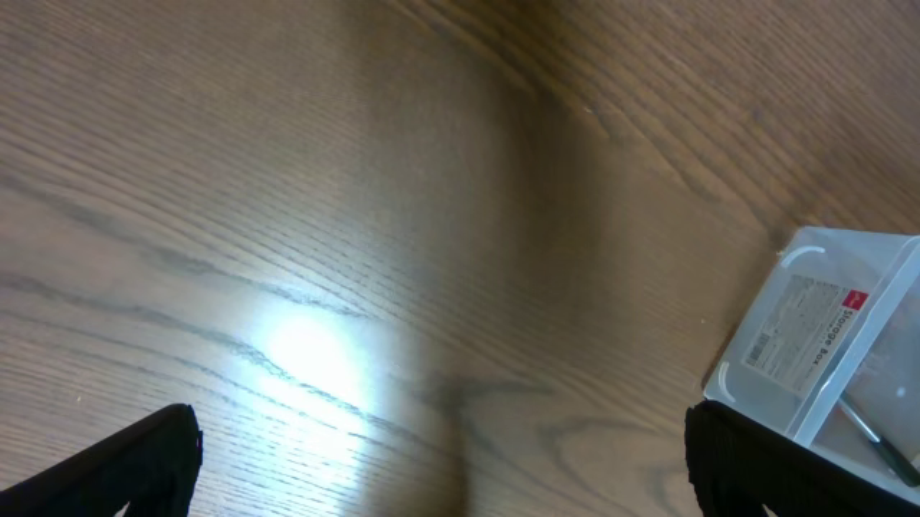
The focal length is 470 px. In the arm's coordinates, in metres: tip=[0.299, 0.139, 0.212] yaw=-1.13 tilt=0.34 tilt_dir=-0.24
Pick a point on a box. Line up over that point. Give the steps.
Box: pixel (825, 339)
Going straight down, the gripper lands at: (389, 245)
Gap right in the image ≈ 0.281 m
Gap up in the image ≈ -0.058 m
Image right, in the arm's axes = (cos(yaw), sin(yaw)) = (cos(-1.13), sin(-1.13)) = (0.427, -0.904)
Image up, in the arm's axes = (-sin(yaw), cos(yaw)) = (0.904, 0.427)
Move = gap right × image right + gap up × image up = 0.281 × (0.427, -0.904) + (-0.058) × (0.904, 0.427) = (0.068, -0.279) m
New position = tip + move = (0.299, 0.139) + (0.068, -0.279) = (0.367, -0.140) m
Distance to move = √(0.068² + (-0.279)²) = 0.287 m
Lined up to begin with (within 0.02 m)? 0.287 ≥ 0.02, so no
